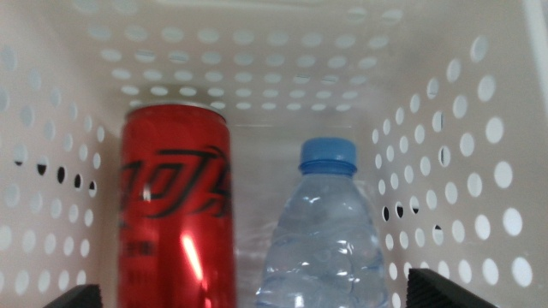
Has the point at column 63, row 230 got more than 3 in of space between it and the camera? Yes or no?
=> Yes
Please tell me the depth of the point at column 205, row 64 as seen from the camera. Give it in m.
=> 0.19 m
